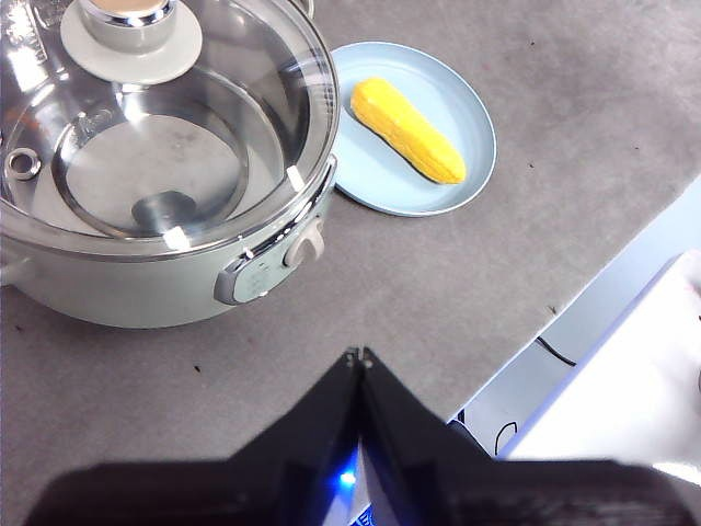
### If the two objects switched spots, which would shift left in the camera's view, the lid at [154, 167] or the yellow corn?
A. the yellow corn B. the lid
A

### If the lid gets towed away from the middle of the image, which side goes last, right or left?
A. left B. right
B

